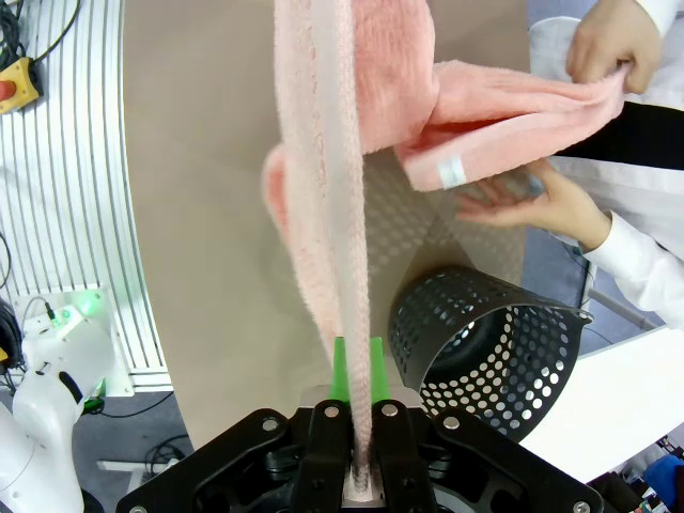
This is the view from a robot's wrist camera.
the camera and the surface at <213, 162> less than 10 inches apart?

no

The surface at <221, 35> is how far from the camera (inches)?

Close to 16.7 inches.

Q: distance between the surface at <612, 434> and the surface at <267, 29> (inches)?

Looks like 52.7 inches.

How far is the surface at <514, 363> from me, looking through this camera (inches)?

It's roughly 22.1 inches from the lens.

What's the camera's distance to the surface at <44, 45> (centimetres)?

Depth: 45.9 centimetres.

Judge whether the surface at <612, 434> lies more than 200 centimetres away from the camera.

no

